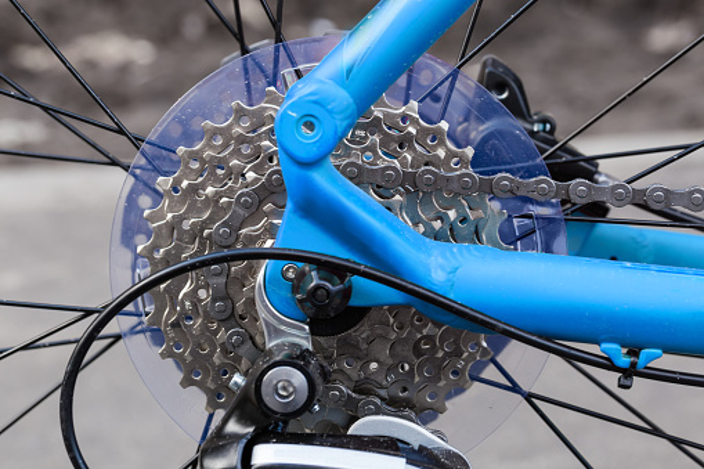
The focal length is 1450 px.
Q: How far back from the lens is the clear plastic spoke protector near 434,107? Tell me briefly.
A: About 19.1 inches from the camera.
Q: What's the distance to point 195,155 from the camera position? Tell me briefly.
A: Estimated at 18.5 inches.
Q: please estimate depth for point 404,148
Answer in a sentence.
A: That's 18.5 inches.
